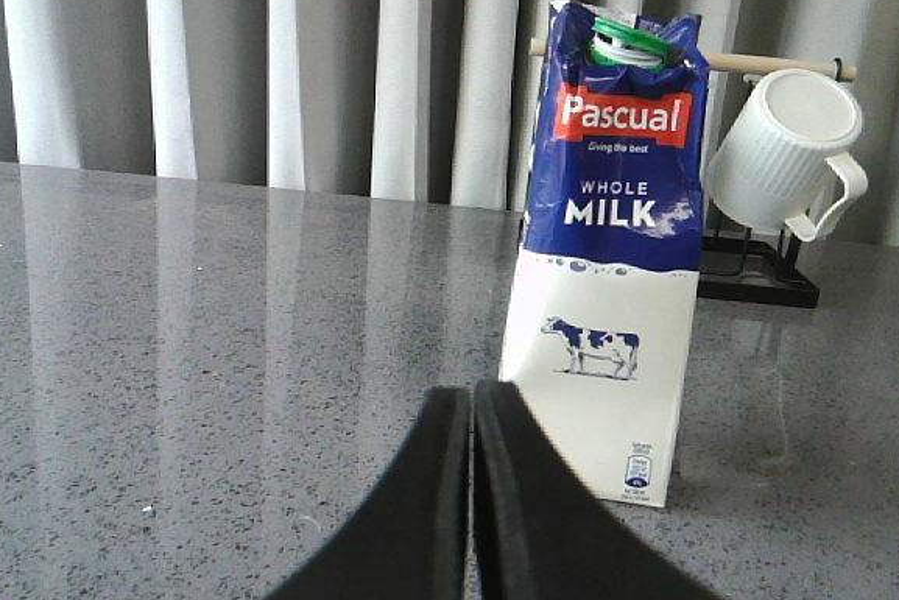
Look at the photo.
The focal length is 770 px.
Tell me how wide the cup @ <792, 133> is. Answer in centimeters. Return JSON. -> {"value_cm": 9.5}
